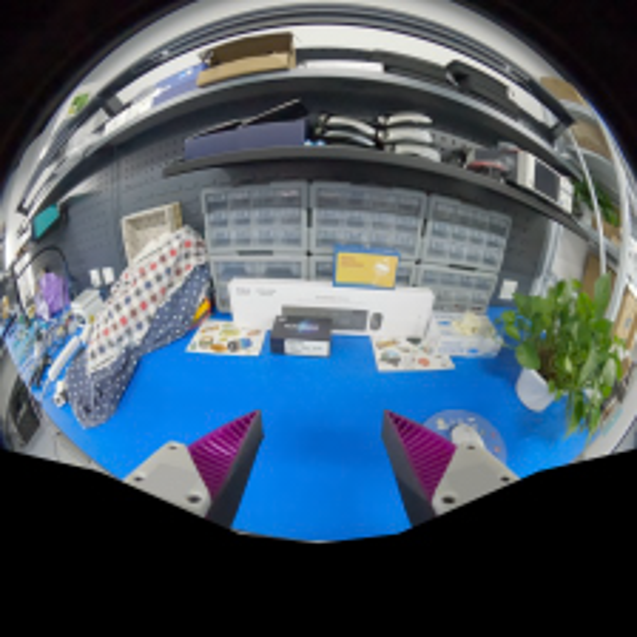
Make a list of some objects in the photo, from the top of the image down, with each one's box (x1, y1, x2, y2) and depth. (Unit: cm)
navy blue box: [185, 119, 307, 159]; 40.1 cm
clear plastic drawer cabinet: [310, 182, 427, 262]; 56.1 cm
clear plastic drawer cabinet: [202, 182, 307, 253]; 57.8 cm
clear plastic drawer cabinet: [421, 196, 512, 270]; 55.1 cm
checkered cloth: [85, 228, 208, 375]; 54.5 cm
yellow blue box: [333, 245, 401, 290]; 56.1 cm
clear plastic container: [310, 256, 415, 287]; 63.2 cm
clear plastic container: [210, 256, 307, 313]; 65.3 cm
clear plastic container: [412, 264, 498, 313]; 64.8 cm
small black box: [270, 316, 333, 355]; 58.0 cm
sticker sheet: [188, 321, 264, 355]; 64.1 cm
sticker sheet: [373, 336, 455, 373]; 60.2 cm

